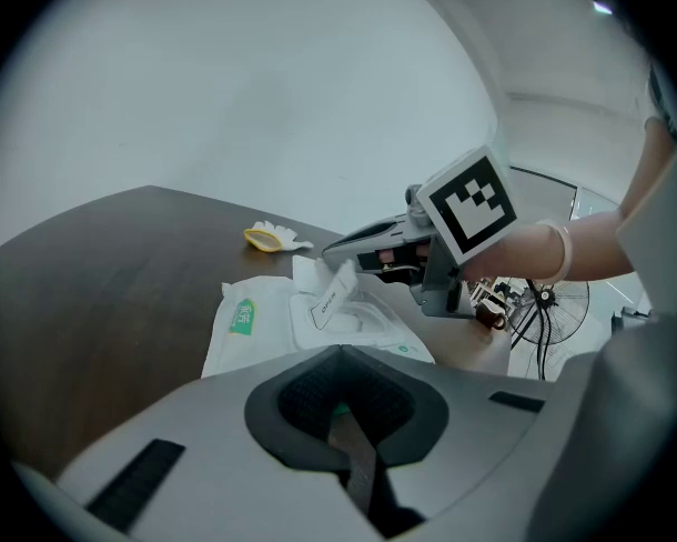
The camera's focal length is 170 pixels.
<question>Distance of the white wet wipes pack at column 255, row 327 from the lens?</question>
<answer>12.1 centimetres</answer>
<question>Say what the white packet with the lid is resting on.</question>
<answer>The white packet is resting on the dark tabletop.</answer>
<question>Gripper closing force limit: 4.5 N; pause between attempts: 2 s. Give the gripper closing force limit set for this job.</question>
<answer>The gripper closing force limit is 4.5 N.</answer>
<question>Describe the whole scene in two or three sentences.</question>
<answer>A dark tabletop stands against a pale wall, with a white packet and a small white item with a yellow rim on it. A person's arm reaches in from the right with a grey gripper that carries a black-and-white square marker. Part of another gripper fills the bottom of the view, and a fan is visible in the background on the right.</answer>
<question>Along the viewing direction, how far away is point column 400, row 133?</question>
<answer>72.2 centimetres</answer>
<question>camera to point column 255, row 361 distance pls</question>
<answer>10.5 centimetres</answer>
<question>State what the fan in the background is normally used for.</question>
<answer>A fan is normally used to move air and keep people or a room cool.</answer>
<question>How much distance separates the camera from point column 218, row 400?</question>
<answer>4.2 centimetres</answer>
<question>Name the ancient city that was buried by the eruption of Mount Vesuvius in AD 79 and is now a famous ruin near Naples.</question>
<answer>Pompeii</answer>
